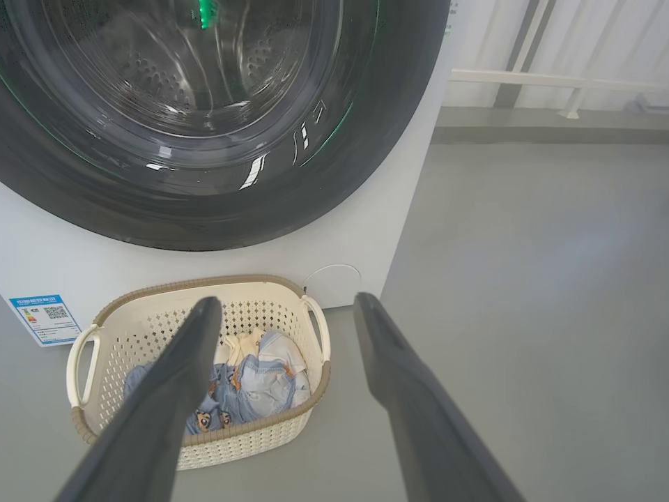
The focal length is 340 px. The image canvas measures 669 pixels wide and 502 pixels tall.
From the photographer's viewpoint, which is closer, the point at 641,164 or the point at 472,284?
the point at 472,284

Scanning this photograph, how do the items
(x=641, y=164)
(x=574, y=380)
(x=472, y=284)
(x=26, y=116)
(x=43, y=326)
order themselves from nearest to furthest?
(x=26, y=116)
(x=43, y=326)
(x=574, y=380)
(x=472, y=284)
(x=641, y=164)

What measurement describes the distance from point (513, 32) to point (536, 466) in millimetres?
1364

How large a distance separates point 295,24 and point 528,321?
643 millimetres

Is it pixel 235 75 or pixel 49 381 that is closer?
pixel 235 75

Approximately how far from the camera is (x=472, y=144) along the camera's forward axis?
1.374 metres

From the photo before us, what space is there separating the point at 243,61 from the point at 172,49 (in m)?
0.074

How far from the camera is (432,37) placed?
0.315m

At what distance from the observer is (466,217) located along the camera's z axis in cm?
94.9

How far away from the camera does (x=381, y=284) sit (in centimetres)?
61.9

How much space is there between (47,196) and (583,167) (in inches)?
60.60

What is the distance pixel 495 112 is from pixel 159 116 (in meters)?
1.467

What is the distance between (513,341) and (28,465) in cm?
74.9

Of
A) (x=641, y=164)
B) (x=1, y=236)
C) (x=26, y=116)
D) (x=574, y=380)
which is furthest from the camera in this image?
(x=641, y=164)

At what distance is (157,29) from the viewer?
0.316 meters

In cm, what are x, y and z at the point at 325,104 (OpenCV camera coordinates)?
(-1.0, -15.8, 36.6)

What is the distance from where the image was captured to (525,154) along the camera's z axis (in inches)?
52.48

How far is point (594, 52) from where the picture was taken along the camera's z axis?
1329mm

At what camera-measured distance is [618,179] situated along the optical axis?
1.226 m

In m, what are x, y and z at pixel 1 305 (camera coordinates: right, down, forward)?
(-0.589, 0.099, 0.535)

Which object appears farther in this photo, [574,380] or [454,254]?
[454,254]

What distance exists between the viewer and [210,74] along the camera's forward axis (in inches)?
14.14

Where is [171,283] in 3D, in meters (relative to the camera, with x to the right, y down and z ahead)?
(-0.233, 0.047, 0.471)
